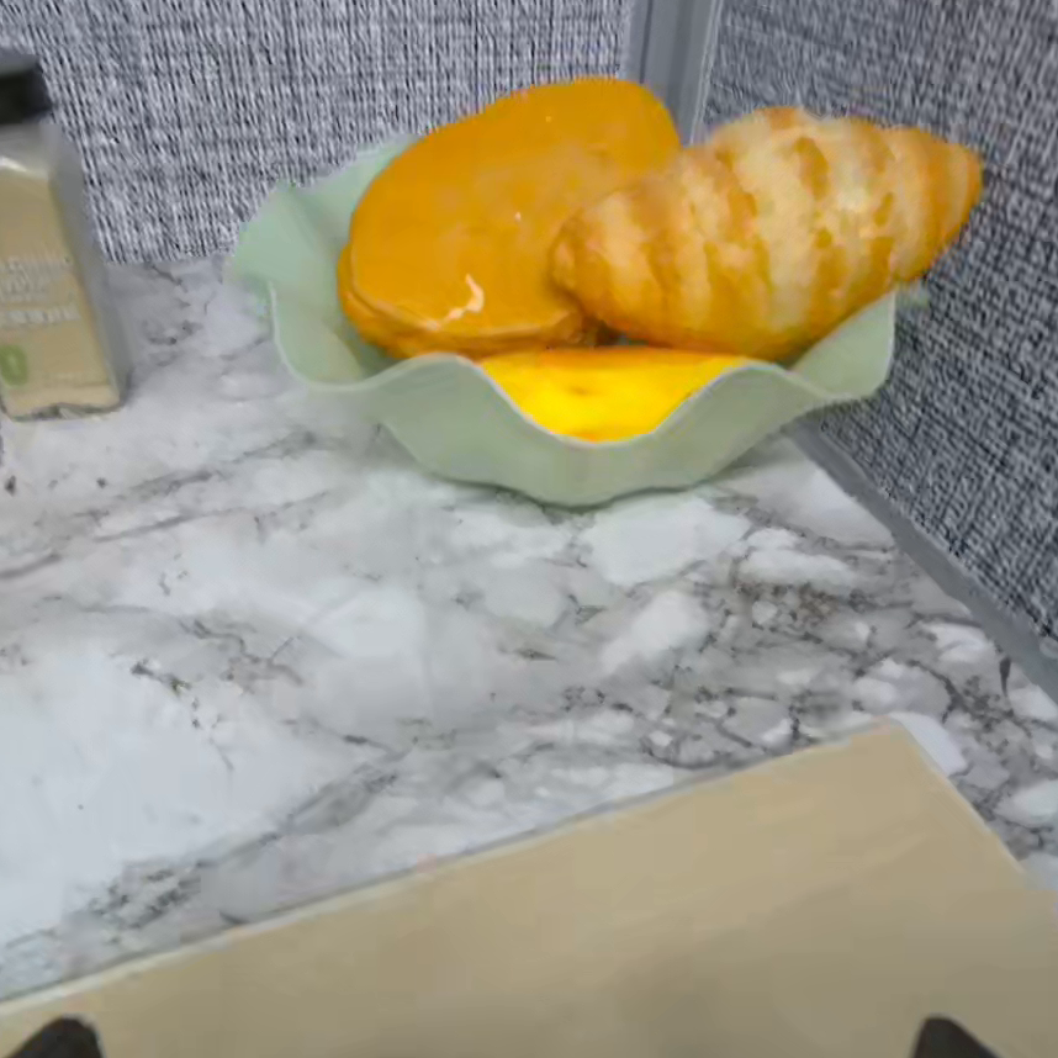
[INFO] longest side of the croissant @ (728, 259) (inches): 4.6
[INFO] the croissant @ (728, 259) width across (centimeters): 6.9
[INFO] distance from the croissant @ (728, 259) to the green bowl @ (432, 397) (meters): 0.103
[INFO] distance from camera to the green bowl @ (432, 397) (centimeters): 23.2
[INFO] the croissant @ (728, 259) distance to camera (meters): 0.256
